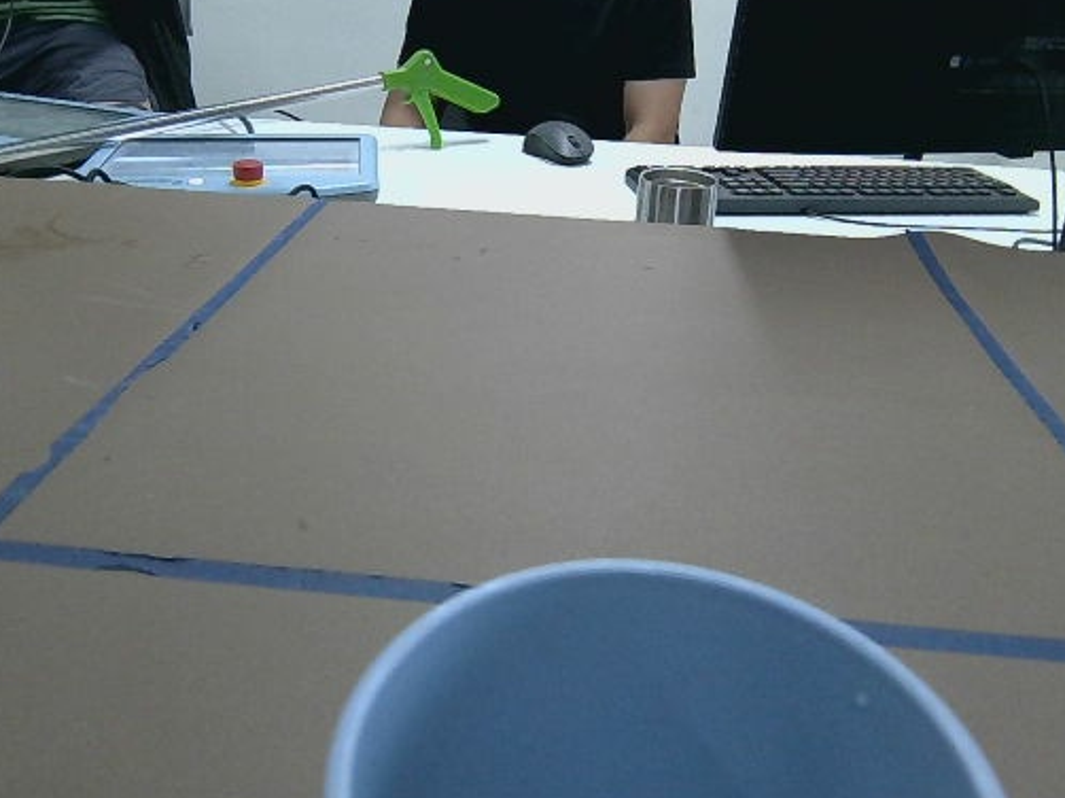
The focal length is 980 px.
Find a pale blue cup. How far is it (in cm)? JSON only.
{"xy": [578, 703], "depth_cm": 15.4}
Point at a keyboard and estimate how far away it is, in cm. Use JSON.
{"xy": [747, 187], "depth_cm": 107.4}
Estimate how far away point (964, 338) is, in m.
0.511
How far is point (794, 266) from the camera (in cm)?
60.4
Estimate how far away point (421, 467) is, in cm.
37.2
